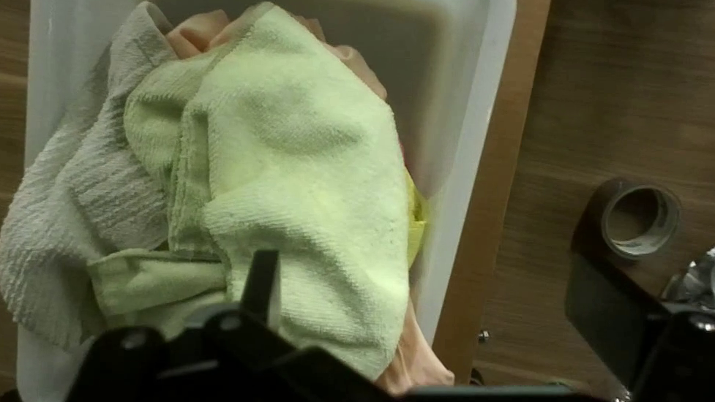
Q1. Please tell me the depth of pixel (x=450, y=111) as seen from the camera. (Unit: millimetres)
A1. 343 mm

Q2. How far away does pixel (x=325, y=62) sit from the point where this was shot in millimetres?
A2. 308 mm

Q3. I'd like the distance from the camera to pixel (x=61, y=216). (Unit: millimetres)
A3. 305 mm

